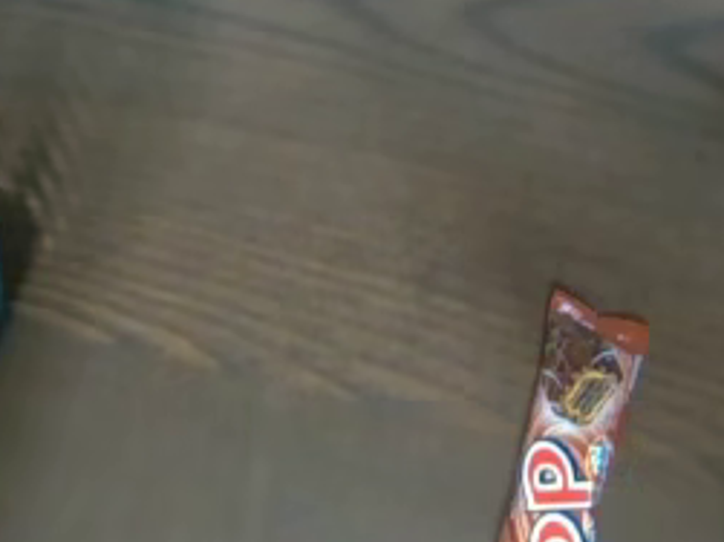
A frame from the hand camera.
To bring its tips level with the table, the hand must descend 0.38 m.
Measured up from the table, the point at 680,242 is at 0.00 m.
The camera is 0.48 m above the table.
